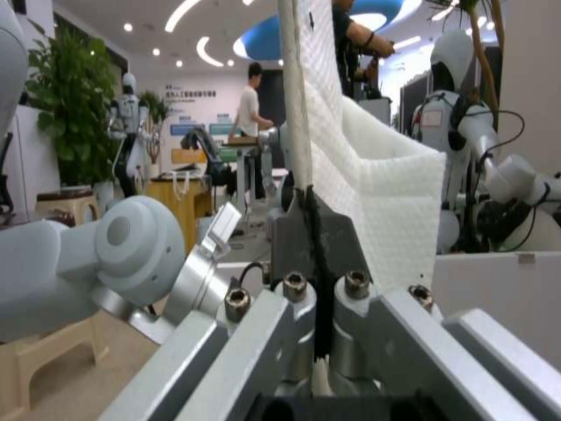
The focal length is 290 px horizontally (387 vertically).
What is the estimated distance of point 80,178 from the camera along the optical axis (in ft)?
9.878

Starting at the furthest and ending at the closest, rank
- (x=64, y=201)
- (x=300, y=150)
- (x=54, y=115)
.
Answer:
(x=54, y=115) > (x=64, y=201) > (x=300, y=150)

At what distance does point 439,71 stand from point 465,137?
45.5 cm

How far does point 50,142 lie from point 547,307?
3.692 m

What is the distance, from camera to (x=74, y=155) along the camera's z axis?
2.945m

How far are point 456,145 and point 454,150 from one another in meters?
0.019

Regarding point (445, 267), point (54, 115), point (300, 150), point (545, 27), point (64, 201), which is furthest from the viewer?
point (54, 115)

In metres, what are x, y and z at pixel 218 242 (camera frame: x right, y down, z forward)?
(-0.069, 0.027, 0.316)

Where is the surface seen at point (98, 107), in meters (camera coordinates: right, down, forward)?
(-2.024, -0.856, 3.173)

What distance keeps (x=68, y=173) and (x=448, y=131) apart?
3388mm

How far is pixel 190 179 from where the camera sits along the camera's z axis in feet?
7.287

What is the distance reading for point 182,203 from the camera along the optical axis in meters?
2.136

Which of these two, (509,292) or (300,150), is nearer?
(300,150)

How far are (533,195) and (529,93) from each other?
3.389 ft

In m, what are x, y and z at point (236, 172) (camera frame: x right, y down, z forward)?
(-0.491, -0.313, 3.198)

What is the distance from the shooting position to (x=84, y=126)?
2998 mm

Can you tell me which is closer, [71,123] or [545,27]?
[545,27]

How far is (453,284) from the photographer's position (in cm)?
77.9

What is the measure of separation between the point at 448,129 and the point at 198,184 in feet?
5.754

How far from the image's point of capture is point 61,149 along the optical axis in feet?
9.334

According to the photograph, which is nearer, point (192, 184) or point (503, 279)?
point (503, 279)

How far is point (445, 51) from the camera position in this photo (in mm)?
1499

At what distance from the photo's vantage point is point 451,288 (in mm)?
780
